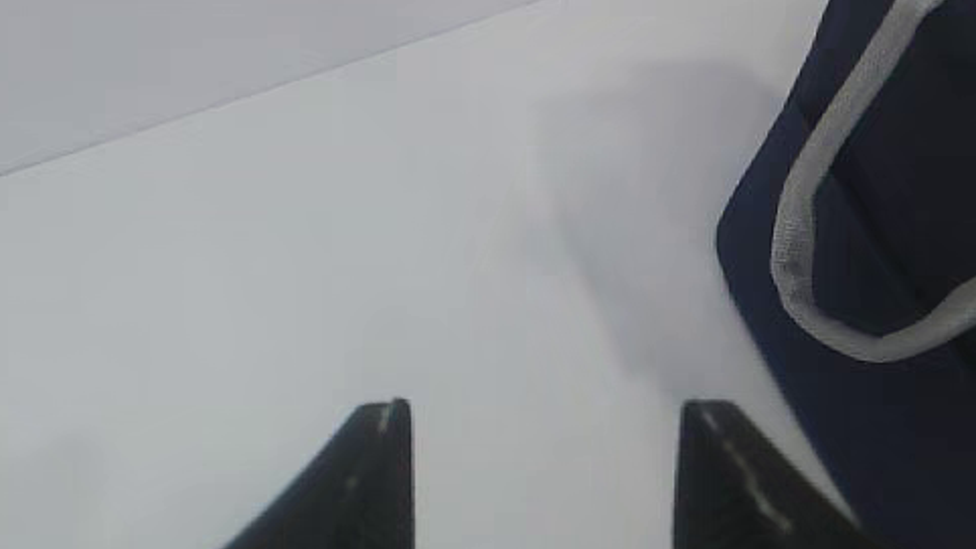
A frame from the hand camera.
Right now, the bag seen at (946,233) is 27.8 centimeters from the gripper tips.
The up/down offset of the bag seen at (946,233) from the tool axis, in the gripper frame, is 5.9 centimeters down.
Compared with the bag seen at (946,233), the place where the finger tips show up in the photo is lower.
